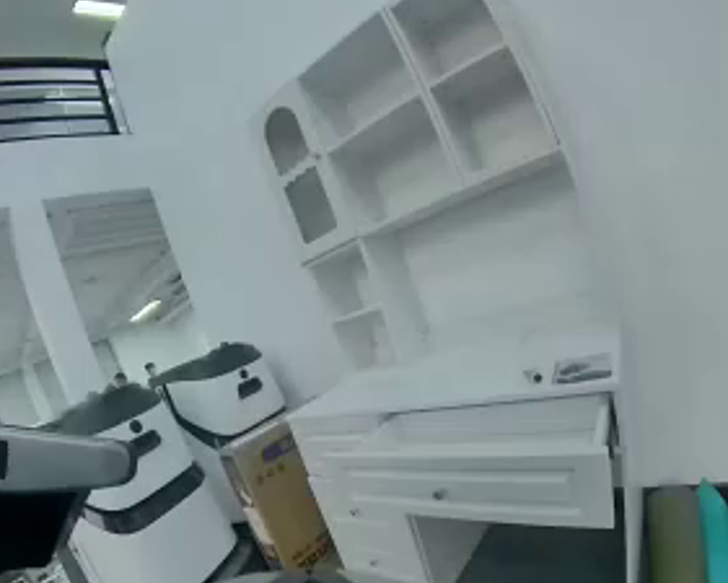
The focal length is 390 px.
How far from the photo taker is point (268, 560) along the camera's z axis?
141.7 centimetres

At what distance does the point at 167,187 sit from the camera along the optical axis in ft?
8.09

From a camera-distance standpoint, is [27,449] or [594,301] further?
[594,301]

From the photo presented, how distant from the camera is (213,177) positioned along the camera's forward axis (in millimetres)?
2158

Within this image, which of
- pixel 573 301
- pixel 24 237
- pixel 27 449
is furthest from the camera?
pixel 24 237

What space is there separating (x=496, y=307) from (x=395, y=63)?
0.95 metres

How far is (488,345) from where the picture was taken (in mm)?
1348

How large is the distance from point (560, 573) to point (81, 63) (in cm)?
433.8

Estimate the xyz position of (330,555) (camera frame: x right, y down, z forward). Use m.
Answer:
(-0.130, 1.201, 1.524)

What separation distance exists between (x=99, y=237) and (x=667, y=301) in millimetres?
3952

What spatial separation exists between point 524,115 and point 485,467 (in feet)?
3.65

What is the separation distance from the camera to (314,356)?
77.58 inches

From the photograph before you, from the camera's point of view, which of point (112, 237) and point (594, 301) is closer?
point (594, 301)

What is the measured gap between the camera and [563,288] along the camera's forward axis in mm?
1275

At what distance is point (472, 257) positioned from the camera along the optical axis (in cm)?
144.4

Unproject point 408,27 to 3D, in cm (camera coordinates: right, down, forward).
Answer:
(15.9, -87.2, 123.0)

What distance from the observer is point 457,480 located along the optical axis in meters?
0.66

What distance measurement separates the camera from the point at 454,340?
152.7 cm

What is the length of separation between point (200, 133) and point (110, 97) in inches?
55.65

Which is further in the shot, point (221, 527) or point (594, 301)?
point (221, 527)

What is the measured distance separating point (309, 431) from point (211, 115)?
1819 mm

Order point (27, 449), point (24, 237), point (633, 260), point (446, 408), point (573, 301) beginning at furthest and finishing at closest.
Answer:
point (24, 237)
point (573, 301)
point (633, 260)
point (446, 408)
point (27, 449)

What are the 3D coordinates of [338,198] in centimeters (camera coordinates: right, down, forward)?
(-8.8, -33.5, 141.7)
